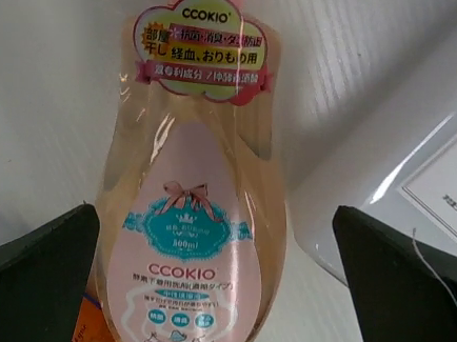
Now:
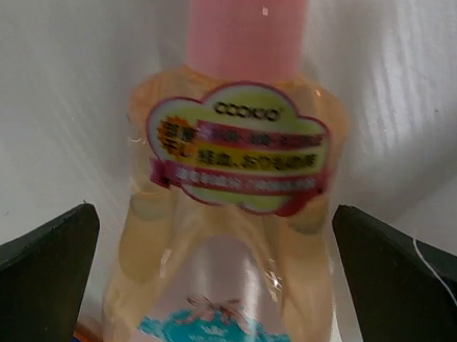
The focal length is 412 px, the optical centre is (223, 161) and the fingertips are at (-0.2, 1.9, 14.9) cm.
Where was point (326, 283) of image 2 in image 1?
[278, 177]
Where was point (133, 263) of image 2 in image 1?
[118, 168]
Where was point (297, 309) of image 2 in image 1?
[253, 196]
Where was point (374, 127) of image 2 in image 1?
[315, 78]
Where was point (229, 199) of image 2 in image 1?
[195, 89]
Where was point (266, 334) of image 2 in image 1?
[229, 221]
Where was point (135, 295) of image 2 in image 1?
[120, 196]
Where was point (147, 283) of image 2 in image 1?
[131, 180]
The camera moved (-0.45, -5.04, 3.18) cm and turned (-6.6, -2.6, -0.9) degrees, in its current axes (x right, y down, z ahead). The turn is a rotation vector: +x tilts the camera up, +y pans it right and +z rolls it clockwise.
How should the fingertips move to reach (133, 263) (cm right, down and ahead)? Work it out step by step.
In image 1: (118, 168)
Lens distortion: small
Corrected for the turn = (118, 168) rotated by (6.6, 2.6, 0.9) degrees = (138, 119)
Parallax in y = 119 - 263 = -144 px
Pixels from centre = 119 - 161 = -42 px
Depth = (focal length * move down - pixels from centre * move ahead) / parallax = (412 * (-5.04) - (-42) * 3.18) / (-144) = (-2076.48 - (-133.56)) / (-144) = -1942.92 / (-144) = 13.5 cm
Right of the camera = (x - centre x) * depth / focal length = (133 - 223) * 13.5 / 412 = -2.9 cm
Down from the camera = (y - centre y) * depth / focal length = (263 - 161) * 13.5 / 412 = 3.3 cm
Offset = (right, down, depth) - fingertips = (-2.9, 3.3, 13.5) - (-0.2, 1.9, 14.9) = (-2.7, 1.4, -1.4) cm
Is that point where the fingertips would close? maybe
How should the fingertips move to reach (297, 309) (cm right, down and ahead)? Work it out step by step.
In image 1: (253, 196)
Lens distortion: small
Corrected for the turn = (253, 196) rotated by (6.6, 2.6, 0.9) degrees = (272, 149)
Parallax in y = 149 - 309 = -160 px
Pixels from centre = 149 - 161 = -12 px
Depth = (focal length * move down - pixels from centre * move ahead) / parallax = (412 * (-5.04) - (-12) * 3.18) / (-160) = (-2076.48 - (-38.16)) / (-160) = -2038.32 / (-160) = 12.7 cm
Right of the camera = (x - centre x) * depth / focal length = (297 - 223) * 12.7 / 412 = 2.3 cm
Down from the camera = (y - centre y) * depth / focal length = (309 - 161) * 12.7 / 412 = 4.6 cm
Offset = (right, down, depth) - fingertips = (2.3, 4.6, 12.7) - (-0.2, 1.9, 14.9) = (2.5, 2.7, -2.2) cm
Is that point where the fingertips would close? maybe
